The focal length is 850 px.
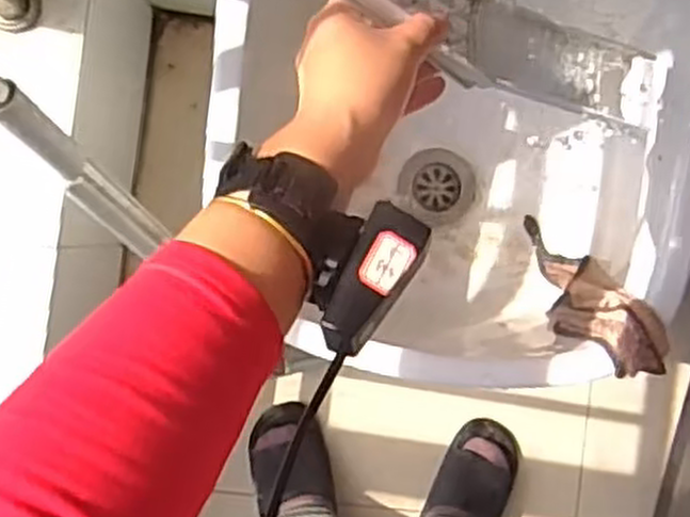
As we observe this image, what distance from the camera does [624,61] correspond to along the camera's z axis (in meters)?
0.607

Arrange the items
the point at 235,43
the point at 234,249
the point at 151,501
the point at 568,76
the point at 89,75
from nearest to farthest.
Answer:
the point at 151,501 < the point at 234,249 < the point at 568,76 < the point at 235,43 < the point at 89,75

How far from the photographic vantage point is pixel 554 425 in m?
1.267

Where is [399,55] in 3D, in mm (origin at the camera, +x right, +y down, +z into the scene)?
(29, -105, 437)

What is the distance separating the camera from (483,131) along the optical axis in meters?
0.952

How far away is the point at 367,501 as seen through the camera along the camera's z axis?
50.81 inches

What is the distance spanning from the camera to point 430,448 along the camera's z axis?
1.270 metres

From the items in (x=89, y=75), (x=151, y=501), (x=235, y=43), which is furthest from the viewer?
(x=89, y=75)

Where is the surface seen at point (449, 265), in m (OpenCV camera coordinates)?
(0.121, 0.008, 0.972)

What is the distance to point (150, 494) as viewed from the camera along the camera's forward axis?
319 millimetres

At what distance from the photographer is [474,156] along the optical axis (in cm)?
96.2

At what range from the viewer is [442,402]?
1279mm

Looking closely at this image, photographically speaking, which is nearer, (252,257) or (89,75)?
(252,257)

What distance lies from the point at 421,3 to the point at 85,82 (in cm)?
63.2

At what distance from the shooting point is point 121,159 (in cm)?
120.3

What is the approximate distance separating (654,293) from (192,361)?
516 mm

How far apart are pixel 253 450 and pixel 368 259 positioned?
951mm

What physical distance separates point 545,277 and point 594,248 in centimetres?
6.3

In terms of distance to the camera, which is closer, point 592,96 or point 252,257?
point 252,257

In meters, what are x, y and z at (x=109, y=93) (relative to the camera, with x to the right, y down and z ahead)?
(-0.303, -0.216, 1.141)

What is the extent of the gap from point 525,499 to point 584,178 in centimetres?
56.6

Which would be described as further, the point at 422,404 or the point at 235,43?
the point at 422,404

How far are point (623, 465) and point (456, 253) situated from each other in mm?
524
